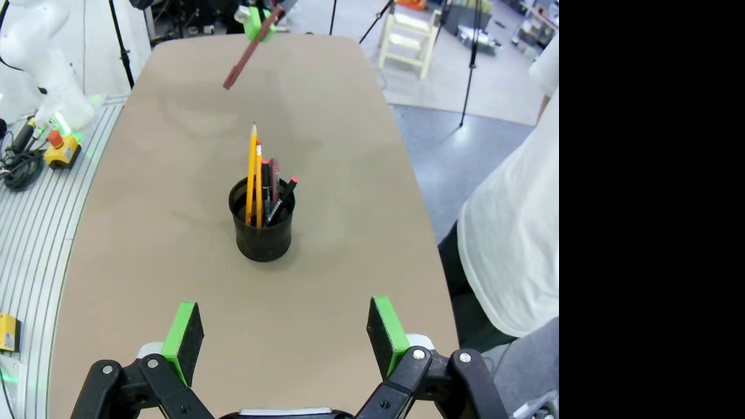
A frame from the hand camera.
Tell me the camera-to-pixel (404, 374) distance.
Looks like 8.3 cm.

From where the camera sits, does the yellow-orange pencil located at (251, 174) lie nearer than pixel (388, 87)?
Yep

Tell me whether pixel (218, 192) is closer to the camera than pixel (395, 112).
Yep

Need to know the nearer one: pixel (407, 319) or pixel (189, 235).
Pixel (407, 319), it seems.

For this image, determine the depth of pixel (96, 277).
That's 42.9 cm.

